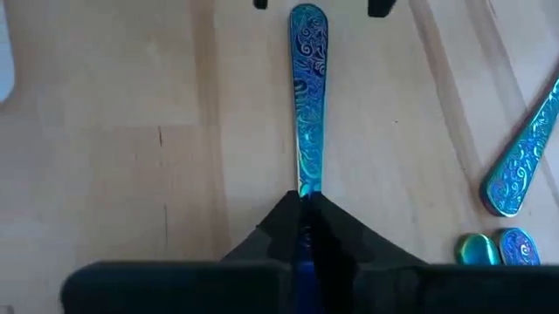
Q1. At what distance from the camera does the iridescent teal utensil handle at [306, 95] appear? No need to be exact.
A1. approximately 4 inches

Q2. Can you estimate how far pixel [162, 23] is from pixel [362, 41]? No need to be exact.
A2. approximately 3 inches

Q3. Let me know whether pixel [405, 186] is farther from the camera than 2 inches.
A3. yes

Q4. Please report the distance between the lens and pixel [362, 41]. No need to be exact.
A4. approximately 5 inches

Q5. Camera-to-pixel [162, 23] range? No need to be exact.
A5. approximately 4 inches

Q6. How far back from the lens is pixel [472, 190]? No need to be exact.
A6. approximately 5 inches

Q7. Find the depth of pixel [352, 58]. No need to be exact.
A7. approximately 5 inches

